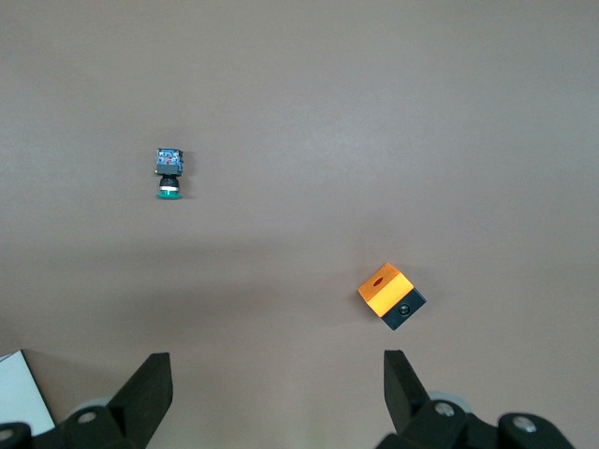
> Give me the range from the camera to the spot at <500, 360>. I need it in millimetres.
672 millimetres
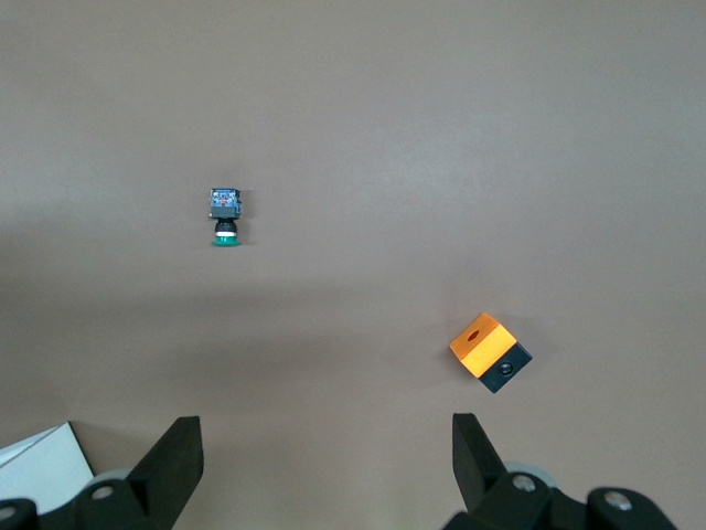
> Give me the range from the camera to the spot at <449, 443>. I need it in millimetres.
659 millimetres
